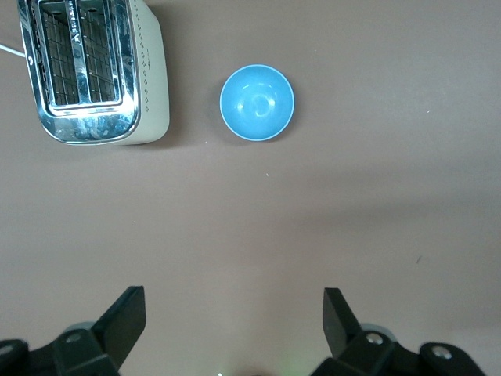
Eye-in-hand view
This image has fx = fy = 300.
Question: How wide should I open the fingers to get around the blue bowl? In centimeters, please.
Answer: 13.7cm

